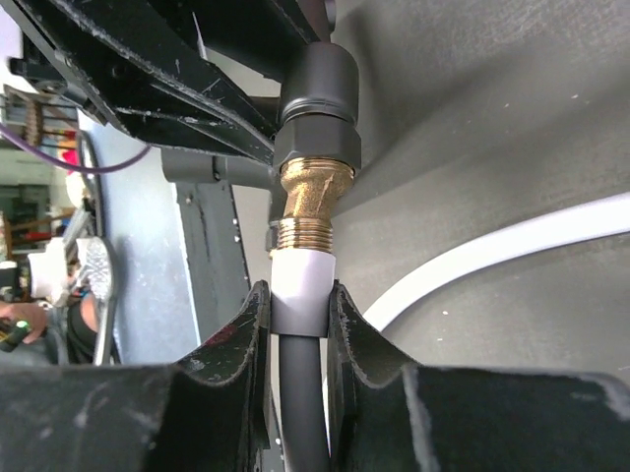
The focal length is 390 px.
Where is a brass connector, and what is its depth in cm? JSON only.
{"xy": [313, 181], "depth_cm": 13.1}
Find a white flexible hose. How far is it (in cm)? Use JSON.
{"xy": [600, 218], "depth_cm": 14.2}
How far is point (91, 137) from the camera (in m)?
0.777
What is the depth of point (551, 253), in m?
0.168
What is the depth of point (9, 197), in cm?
410.0
